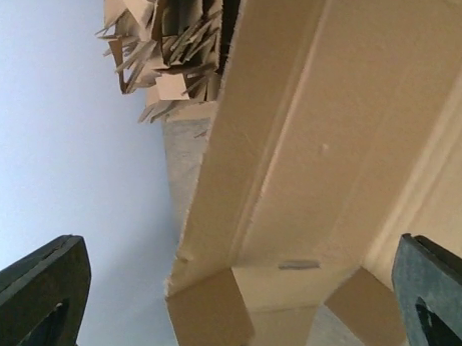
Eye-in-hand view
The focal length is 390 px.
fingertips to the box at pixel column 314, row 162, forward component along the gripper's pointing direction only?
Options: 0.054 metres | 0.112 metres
0.112 metres
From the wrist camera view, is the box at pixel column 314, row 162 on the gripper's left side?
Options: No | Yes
No
